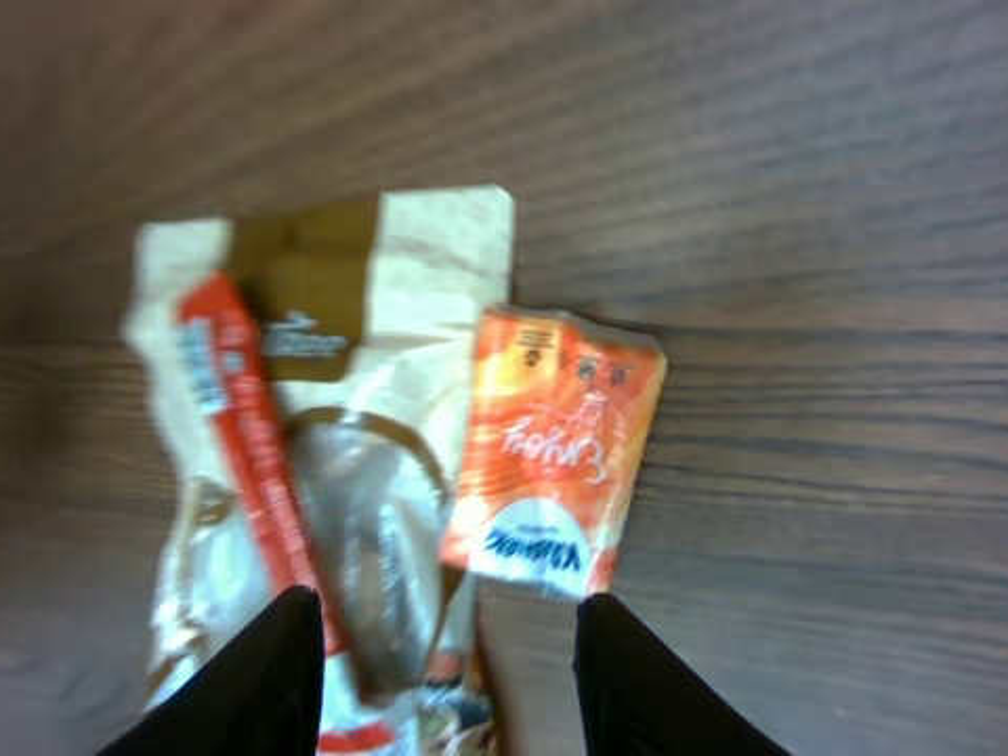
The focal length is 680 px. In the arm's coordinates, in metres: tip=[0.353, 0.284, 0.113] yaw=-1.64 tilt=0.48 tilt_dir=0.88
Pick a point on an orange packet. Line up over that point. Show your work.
Orange packet: at (568, 379)
Where the gripper would land: (596, 459)
Offset right in the picture ≈ -0.008 m
Offset up in the picture ≈ 0.022 m
Picture right, in the arm's axes = (cos(yaw), sin(yaw)) = (cos(-1.64), sin(-1.64)) = (-0.069, -0.998)
Picture up, in the arm's axes = (-sin(yaw), cos(yaw)) = (0.998, -0.069)
Move = offset right * picture right + offset up * picture up = -0.008 * (-0.069, -0.998) + 0.022 * (0.998, -0.069) = (0.023, 0.006) m
Goal = tip + move = (0.353, 0.284) + (0.023, 0.006) = (0.376, 0.290) m
Length of the move = sqrt(0.023^2 + 0.006^2) = 0.024 m
Lined up before moving (within 0.02 m)? 0.024 >= 0.02, so no
